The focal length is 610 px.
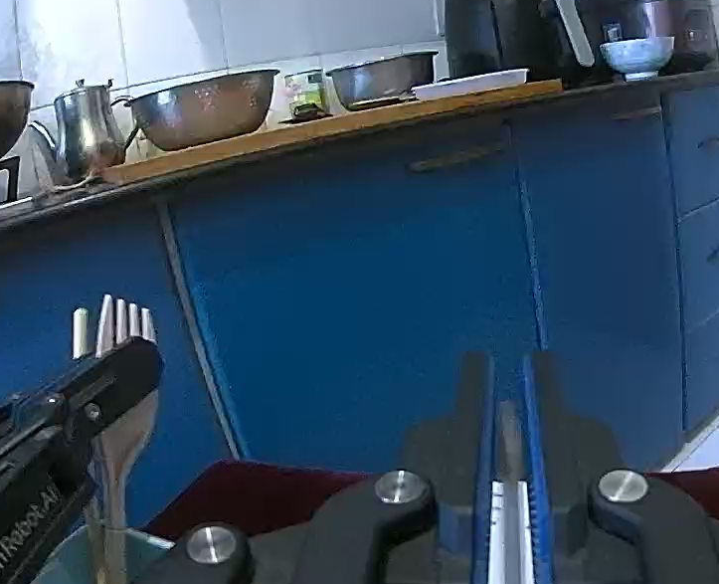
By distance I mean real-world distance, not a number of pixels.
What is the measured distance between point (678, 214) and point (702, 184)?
106 mm

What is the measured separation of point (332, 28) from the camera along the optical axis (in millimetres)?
1178

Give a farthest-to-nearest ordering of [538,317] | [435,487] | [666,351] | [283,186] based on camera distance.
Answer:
[666,351], [538,317], [283,186], [435,487]

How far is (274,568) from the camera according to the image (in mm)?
76

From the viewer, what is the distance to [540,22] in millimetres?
999

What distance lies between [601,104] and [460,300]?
0.40m

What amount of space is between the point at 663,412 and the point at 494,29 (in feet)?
2.67

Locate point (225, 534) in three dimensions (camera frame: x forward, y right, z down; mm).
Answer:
(76, -19, 32)

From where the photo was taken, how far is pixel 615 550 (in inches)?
2.87

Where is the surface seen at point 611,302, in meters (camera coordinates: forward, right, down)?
(0.954, 0.414, 0.024)

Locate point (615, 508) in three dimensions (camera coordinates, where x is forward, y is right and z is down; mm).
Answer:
(75, 33, 31)

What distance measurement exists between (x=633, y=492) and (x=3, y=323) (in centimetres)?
60.2

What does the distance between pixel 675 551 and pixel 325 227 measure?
2.084 ft

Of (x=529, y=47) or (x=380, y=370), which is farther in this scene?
(x=529, y=47)

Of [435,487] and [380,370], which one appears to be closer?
[435,487]

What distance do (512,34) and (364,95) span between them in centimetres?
29.0

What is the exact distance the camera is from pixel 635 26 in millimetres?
1082

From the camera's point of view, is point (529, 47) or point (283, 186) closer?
point (283, 186)

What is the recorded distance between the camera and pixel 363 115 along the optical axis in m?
0.67

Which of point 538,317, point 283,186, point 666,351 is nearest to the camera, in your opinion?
point 283,186

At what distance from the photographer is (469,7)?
1.05 meters

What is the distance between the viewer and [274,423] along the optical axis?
69.2cm

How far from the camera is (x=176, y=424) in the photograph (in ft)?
2.09
